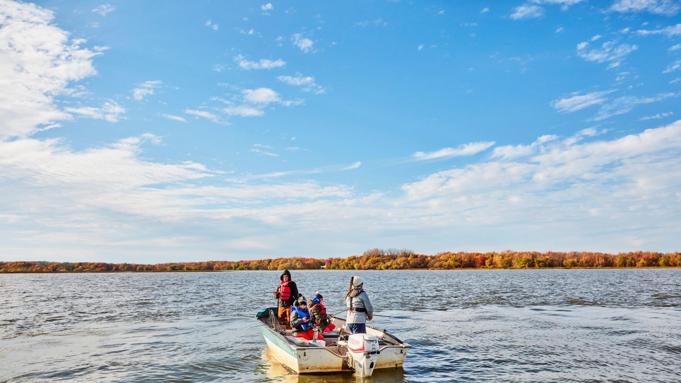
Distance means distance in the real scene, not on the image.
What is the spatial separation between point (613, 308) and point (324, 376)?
27934 millimetres

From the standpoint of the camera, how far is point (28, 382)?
13.3 metres

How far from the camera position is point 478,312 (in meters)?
29.7

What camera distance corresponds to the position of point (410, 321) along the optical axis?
82.8ft

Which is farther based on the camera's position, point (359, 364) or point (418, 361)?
point (418, 361)

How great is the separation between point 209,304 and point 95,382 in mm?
24973

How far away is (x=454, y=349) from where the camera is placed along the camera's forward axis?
17.5 m

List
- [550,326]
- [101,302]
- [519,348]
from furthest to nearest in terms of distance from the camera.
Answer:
[101,302] > [550,326] > [519,348]

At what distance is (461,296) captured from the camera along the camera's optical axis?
42219 mm

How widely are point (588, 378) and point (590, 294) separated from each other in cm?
3619

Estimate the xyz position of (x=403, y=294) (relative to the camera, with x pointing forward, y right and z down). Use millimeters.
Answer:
(46312, 7152, 11600)

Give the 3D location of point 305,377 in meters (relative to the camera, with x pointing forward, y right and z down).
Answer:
(13.05, -1.12, 5.91)

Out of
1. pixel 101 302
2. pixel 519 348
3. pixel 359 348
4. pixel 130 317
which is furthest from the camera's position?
pixel 101 302

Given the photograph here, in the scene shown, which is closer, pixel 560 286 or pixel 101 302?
pixel 101 302

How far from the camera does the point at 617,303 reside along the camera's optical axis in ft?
114

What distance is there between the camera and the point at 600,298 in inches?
1532

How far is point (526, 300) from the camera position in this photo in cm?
3822

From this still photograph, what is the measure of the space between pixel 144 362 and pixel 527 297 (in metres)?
36.9

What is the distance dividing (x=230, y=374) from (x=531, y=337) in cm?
1433

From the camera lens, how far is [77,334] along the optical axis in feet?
71.7

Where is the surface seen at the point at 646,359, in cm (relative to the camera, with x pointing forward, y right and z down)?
(1548, 1155, 634)

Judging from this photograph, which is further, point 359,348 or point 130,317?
point 130,317

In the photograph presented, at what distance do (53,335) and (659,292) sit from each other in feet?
181
